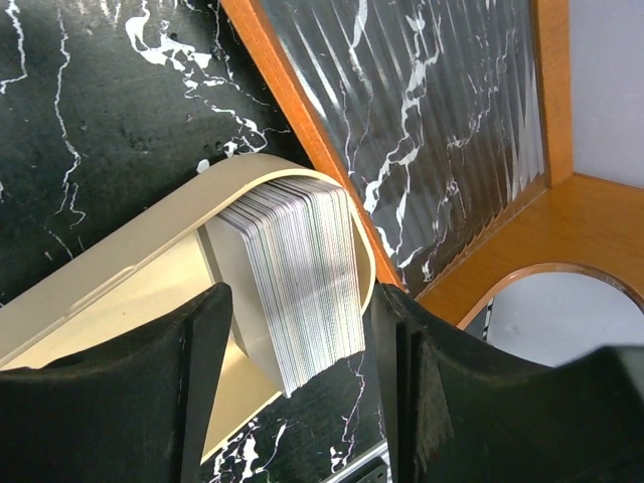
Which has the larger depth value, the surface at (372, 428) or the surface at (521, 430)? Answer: surface at (372, 428)
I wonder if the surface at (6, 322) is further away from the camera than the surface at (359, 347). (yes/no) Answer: No
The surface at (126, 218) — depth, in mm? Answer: 164
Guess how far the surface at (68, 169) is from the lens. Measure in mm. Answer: 146
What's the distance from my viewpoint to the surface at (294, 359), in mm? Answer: 168
